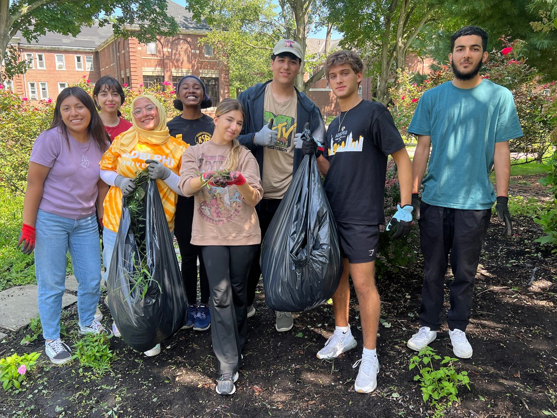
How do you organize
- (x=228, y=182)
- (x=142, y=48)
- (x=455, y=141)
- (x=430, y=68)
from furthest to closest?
(x=142, y=48), (x=430, y=68), (x=455, y=141), (x=228, y=182)

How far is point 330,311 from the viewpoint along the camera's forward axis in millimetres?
3041

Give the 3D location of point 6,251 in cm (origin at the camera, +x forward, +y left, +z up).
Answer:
(423, 302, -47)

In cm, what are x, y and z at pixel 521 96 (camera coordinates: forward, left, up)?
(570, -349, 162)

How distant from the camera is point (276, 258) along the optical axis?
2.19m

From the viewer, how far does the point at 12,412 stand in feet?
6.56

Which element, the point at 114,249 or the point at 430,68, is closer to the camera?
the point at 114,249

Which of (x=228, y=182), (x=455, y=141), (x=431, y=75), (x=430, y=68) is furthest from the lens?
(x=430, y=68)

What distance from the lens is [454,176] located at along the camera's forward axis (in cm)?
234

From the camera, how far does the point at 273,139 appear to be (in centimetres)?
229

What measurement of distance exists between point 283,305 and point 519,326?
173 centimetres

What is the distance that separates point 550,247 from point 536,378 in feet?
7.63

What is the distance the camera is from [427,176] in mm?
2473

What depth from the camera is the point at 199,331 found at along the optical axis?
109 inches

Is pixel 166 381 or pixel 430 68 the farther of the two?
pixel 430 68

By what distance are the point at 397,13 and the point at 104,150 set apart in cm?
1455

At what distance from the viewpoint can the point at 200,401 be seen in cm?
207

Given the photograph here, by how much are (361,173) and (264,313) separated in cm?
145

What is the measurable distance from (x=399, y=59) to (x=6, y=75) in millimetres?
14591

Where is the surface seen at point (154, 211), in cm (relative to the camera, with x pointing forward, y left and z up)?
(221, 71, -1)

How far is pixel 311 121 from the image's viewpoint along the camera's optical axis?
254 centimetres

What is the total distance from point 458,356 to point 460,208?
89cm

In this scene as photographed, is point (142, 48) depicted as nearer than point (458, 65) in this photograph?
No
